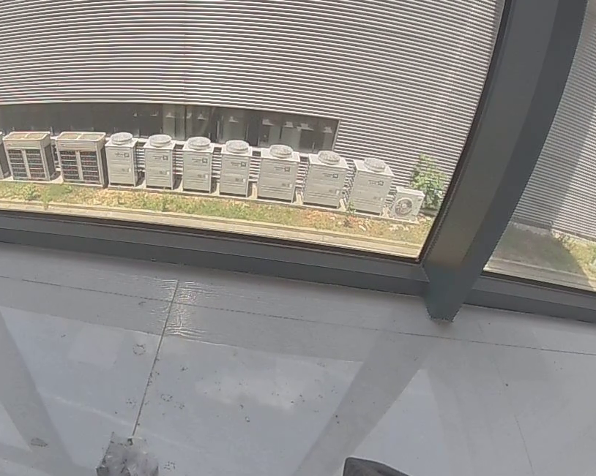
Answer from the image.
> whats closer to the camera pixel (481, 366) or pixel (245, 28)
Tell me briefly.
Depth-wise, of pixel (481, 366) and pixel (245, 28), the nearer is pixel (245, 28).
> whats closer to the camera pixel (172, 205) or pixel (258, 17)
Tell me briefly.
Depth-wise, of pixel (172, 205) and pixel (258, 17), the nearer is pixel (258, 17).
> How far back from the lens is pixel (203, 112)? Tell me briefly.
The distance between the lens and pixel (203, 112) is 0.826 metres.
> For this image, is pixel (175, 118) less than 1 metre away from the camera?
yes
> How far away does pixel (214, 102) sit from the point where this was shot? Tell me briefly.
Pixel (214, 102) lies at roughly 0.818 metres from the camera.
